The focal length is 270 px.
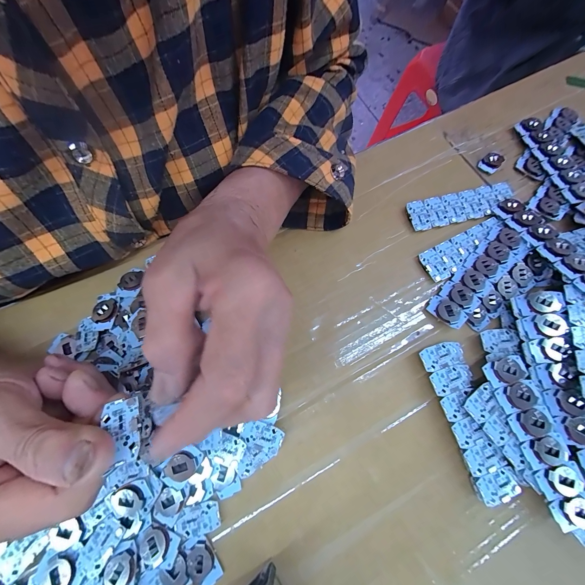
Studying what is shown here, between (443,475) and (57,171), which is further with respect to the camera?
(443,475)

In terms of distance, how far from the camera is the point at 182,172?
205 millimetres

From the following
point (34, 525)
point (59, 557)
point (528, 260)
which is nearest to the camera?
point (34, 525)

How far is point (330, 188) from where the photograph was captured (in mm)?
213

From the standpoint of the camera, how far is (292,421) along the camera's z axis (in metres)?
0.210

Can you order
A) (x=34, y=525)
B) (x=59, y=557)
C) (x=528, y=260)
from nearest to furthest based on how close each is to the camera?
(x=34, y=525)
(x=59, y=557)
(x=528, y=260)

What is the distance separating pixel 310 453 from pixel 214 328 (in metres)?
0.142

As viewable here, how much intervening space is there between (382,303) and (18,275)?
27.9 centimetres

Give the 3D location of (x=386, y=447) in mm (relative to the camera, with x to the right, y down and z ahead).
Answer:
(70, 114, 202)

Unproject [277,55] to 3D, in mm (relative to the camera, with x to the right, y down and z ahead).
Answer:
(-11, -164, 189)

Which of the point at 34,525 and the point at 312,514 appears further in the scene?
the point at 312,514

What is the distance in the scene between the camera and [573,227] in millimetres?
253

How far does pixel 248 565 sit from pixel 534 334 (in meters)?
0.262

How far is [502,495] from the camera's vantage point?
0.606 feet

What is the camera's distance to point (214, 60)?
0.574ft

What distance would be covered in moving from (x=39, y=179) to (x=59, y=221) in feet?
0.101

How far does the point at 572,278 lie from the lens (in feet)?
0.706

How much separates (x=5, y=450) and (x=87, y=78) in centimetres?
18.7

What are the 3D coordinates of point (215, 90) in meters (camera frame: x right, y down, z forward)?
(-0.053, -0.139, 0.189)

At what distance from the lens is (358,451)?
202mm

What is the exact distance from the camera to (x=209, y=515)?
0.184 m

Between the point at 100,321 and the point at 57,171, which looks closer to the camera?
the point at 57,171

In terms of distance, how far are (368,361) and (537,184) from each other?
25.4 cm
